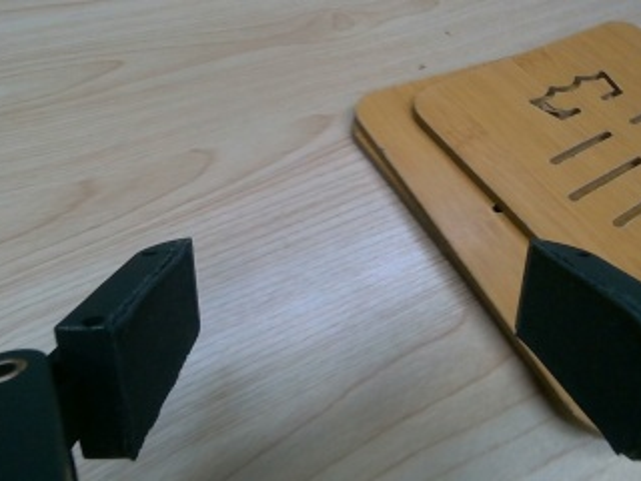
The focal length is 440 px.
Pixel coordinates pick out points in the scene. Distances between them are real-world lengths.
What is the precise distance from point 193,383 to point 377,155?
10.0 cm

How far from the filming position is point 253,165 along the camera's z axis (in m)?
0.159

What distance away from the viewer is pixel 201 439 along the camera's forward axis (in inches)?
4.32

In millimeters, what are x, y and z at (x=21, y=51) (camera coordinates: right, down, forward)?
(-125, -79, 178)

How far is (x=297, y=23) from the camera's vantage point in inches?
8.18

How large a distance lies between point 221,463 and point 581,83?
206mm

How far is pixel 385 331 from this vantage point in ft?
0.427

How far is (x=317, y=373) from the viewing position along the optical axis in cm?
12.2

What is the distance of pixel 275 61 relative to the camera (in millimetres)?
191

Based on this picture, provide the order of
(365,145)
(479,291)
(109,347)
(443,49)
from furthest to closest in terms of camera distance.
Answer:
(443,49) > (365,145) > (479,291) > (109,347)

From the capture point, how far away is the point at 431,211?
0.146 m

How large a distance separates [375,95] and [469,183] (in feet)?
0.170

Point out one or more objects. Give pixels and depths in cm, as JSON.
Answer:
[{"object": "boards", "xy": [531, 129], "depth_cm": 17.1}]

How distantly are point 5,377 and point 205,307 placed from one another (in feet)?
0.228

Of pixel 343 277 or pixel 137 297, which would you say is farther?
pixel 343 277

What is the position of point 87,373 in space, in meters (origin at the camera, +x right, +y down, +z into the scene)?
(-0.035, 0.020, 0.065)

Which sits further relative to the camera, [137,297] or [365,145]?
[365,145]

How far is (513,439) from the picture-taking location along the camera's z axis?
0.385 feet
